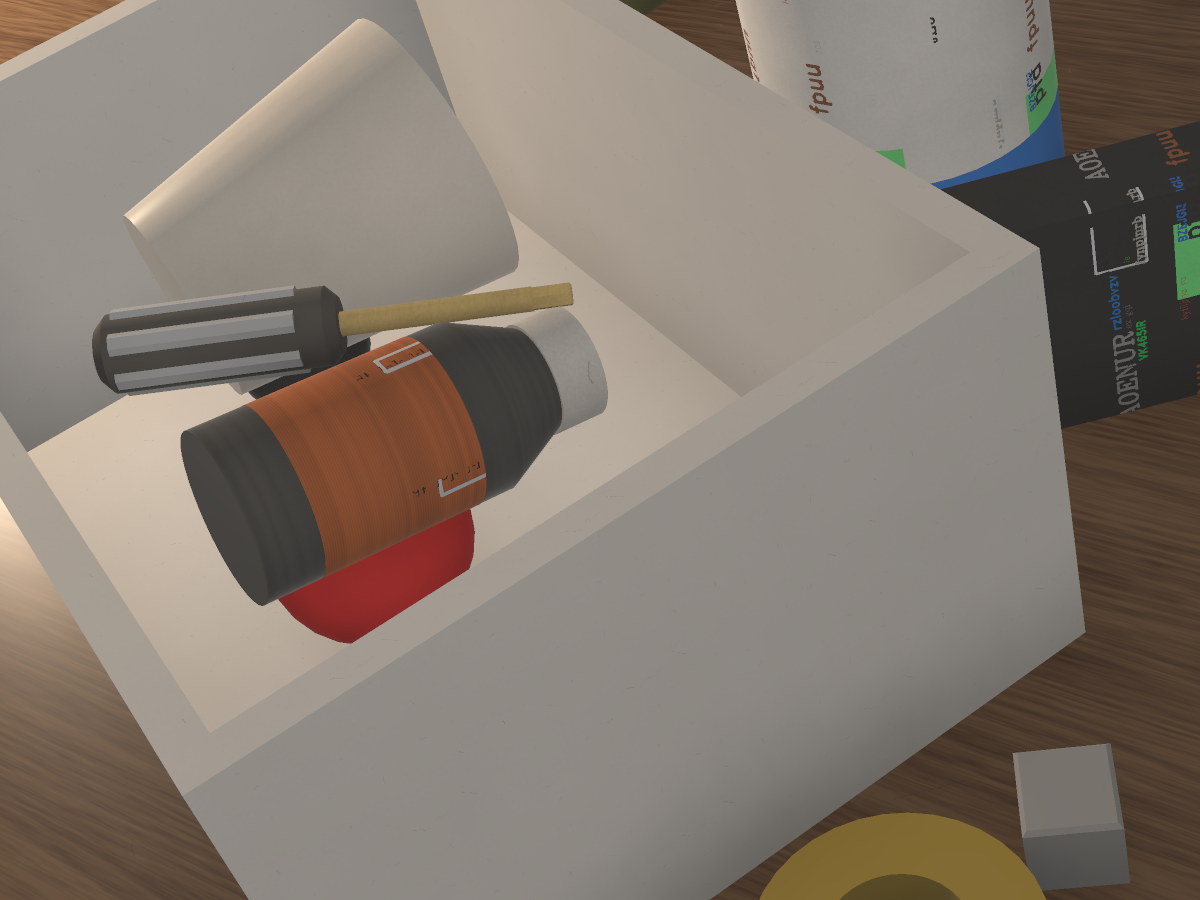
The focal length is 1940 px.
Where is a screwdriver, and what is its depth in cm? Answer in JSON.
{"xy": [269, 333], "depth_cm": 48.0}
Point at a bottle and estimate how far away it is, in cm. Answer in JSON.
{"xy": [386, 445], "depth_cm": 44.9}
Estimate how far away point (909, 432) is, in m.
0.40
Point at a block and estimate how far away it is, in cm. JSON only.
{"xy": [1071, 817], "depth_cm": 41.1}
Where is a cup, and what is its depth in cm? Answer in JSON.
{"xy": [333, 192], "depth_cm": 51.7}
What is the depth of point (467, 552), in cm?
50.9
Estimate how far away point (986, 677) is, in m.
0.46
